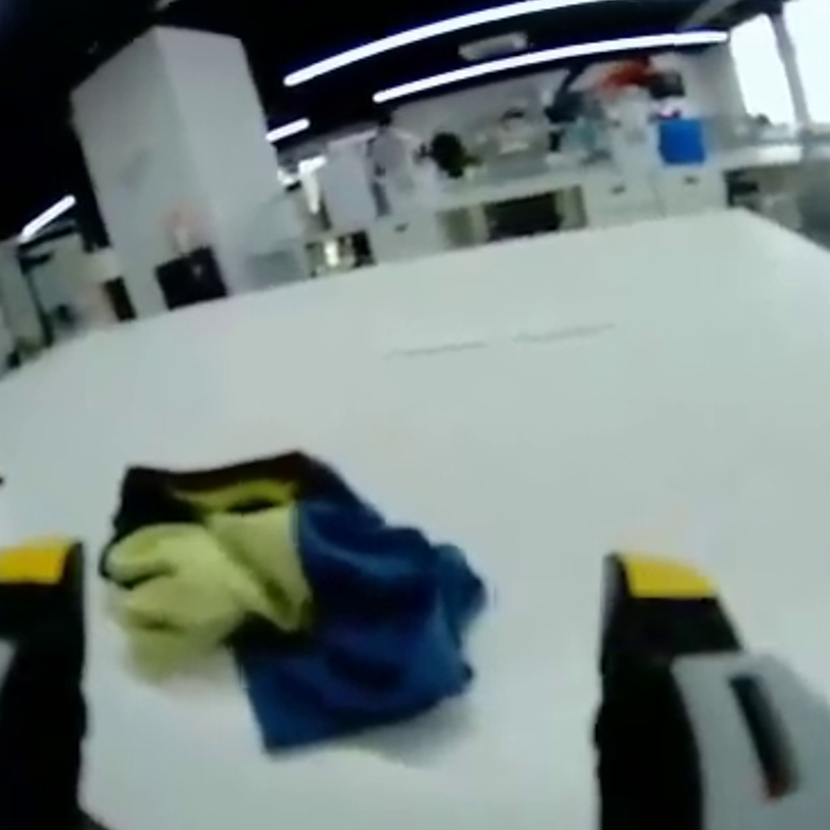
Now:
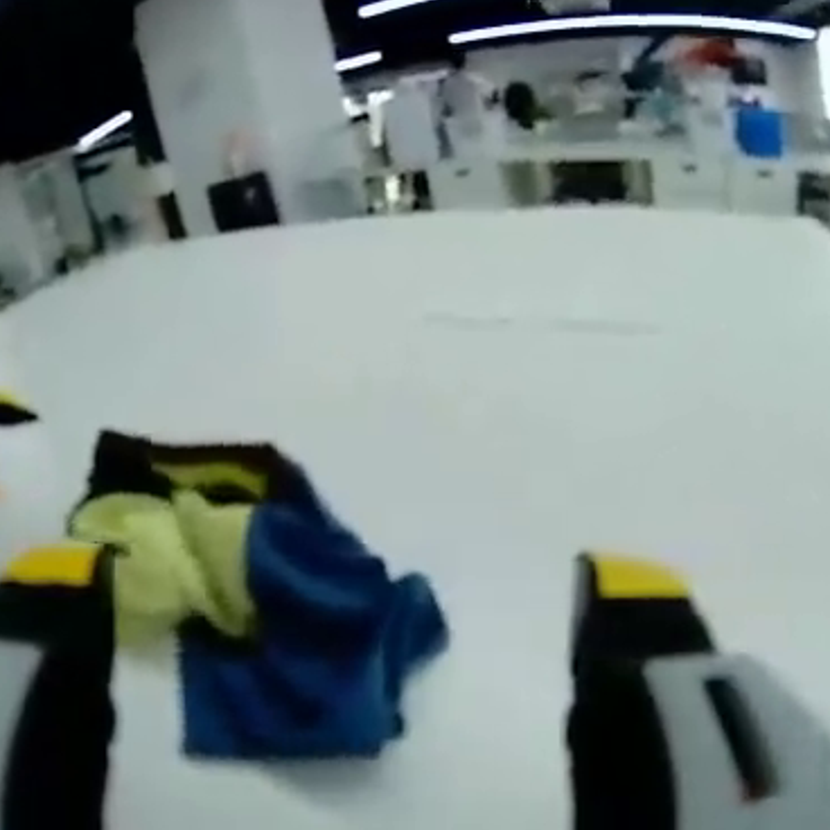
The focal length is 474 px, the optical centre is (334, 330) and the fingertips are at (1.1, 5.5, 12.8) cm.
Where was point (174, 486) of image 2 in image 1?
[204, 510]
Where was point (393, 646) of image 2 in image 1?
[447, 602]
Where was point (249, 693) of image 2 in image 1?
[316, 677]
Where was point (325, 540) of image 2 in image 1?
[367, 522]
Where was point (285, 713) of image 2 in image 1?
[357, 685]
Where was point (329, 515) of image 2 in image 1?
[366, 502]
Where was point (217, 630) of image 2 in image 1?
[275, 626]
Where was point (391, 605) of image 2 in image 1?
[438, 567]
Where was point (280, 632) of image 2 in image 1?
[338, 614]
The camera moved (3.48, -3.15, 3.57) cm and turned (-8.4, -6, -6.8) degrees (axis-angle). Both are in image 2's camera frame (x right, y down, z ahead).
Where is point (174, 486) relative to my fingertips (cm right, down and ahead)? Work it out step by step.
Same point in image 1: (204, 510)
Lens distortion: large, but it has little effect on this depth
Without the rotation = (204, 510) rotated by (8.4, 6, 6.8) degrees = (245, 419)
Shift in x = 245 − 174 = 71 px
Pixels from centre = 245 − 334 = -89 px
Depth = (focal length × move right − pixels from centre × move ahead) ÷ shift = (474 × 3.48 − (-89) × 3.57) ÷ 71 = (1649.52 − (-317.73)) ÷ 71 = 1967.25 ÷ 71 = 27.7 cm
Right of the camera ≈ -10.1 cm
Down from the camera ≈ 9.8 cm
From the fingertips = (right, down, depth) − fingertips = (-10.1, 9.8, 27.7) − (1.1, 5.5, 12.8) = (-11.2, 4.3, 14.9) cm
Would closing now pinch that exact spot? no
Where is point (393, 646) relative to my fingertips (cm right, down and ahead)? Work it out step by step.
Same point in image 1: (447, 602)
Lens distortion: too large to triangulate
Depth by eye ≈ 17.2 cm
Right of the camera ≈ 2.6 cm
Down from the camera ≈ 13.7 cm
From the fingertips = (right, down, depth) − fingertips = (2.6, 13.7, 17.2) − (1.1, 5.5, 12.8) = (1.5, 8.2, 4.4) cm
Would closing now pinch that exact spot? no
